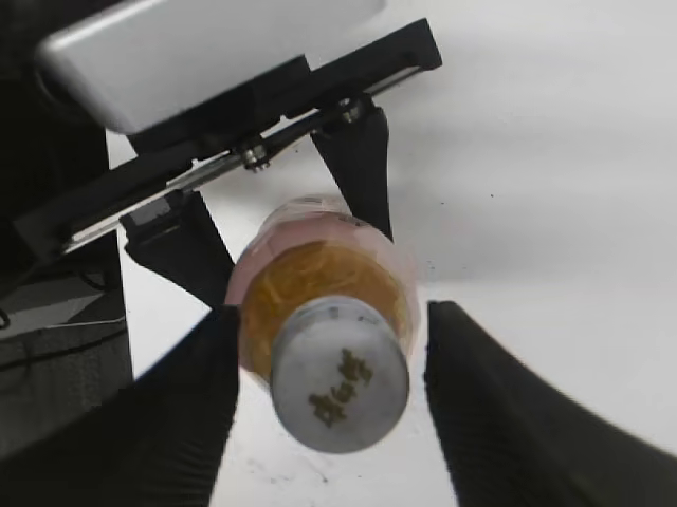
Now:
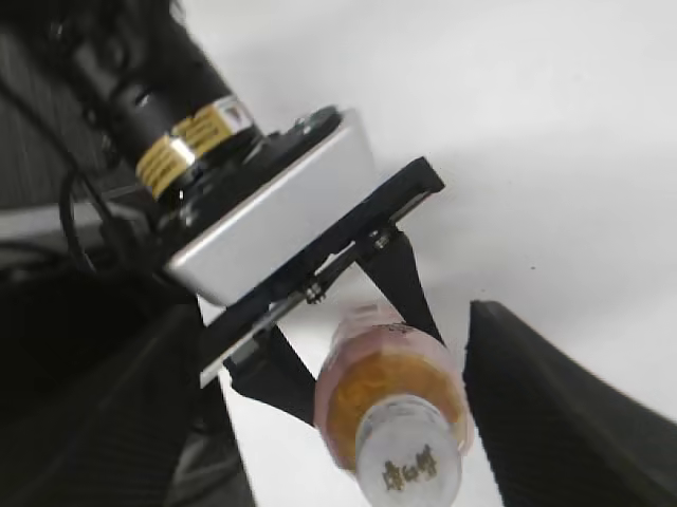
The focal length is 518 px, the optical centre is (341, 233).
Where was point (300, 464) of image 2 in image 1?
hidden
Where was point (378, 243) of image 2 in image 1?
[347, 115]
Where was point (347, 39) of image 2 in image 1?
out of view
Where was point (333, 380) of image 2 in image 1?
[257, 266]
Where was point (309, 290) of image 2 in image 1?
[250, 152]
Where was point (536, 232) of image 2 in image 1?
[513, 157]
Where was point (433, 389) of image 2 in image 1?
[381, 295]
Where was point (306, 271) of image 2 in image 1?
[250, 127]
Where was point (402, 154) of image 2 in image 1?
[390, 34]
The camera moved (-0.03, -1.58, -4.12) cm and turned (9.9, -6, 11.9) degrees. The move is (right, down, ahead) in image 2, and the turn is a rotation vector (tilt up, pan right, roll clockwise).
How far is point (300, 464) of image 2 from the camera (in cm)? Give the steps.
In image 1: hidden, so can't triangulate
Estimated depth ≈ 36.1 cm
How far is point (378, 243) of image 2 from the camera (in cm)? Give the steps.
In image 1: (347, 115)
Lens distortion: small
Corrected for the turn = (347, 115) rotated by (-9.9, 6, -11.9) degrees = (386, 201)
Parallax in y = 201 - 243 = -42 px
Pixels from centre = 201 - 233 = -32 px
Depth = (focal length × move down - pixels from centre × move ahead) / parallax = (518 × (-1.58) - (-32) × (-4.12)) / (-42) = (-818.44 - 131.84) / (-42) = -950.28 / (-42) = 22.6 cm
